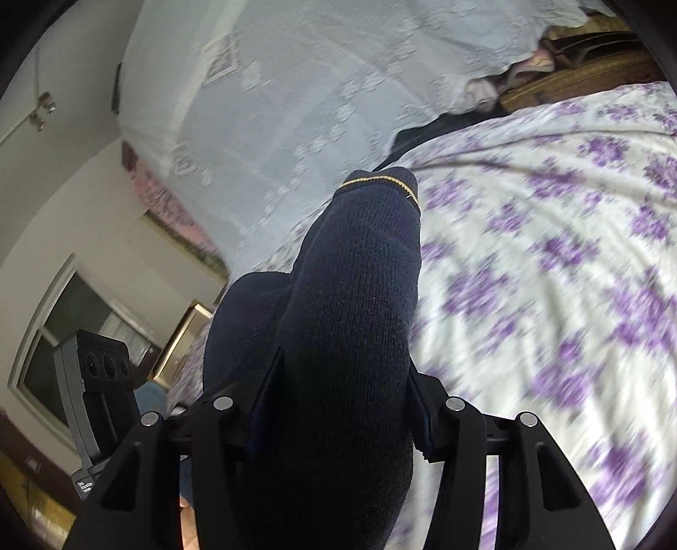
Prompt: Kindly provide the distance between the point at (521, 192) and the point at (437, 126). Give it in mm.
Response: 369 millimetres or so.

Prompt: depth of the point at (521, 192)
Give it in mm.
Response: 208 millimetres from the camera.

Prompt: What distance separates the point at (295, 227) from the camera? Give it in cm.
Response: Maybe 79.9 centimetres.

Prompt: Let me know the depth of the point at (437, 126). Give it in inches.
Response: It's 18.5 inches away.

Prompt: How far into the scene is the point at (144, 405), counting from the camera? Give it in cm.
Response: Estimated at 39.2 centimetres.

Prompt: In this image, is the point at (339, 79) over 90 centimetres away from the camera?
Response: No

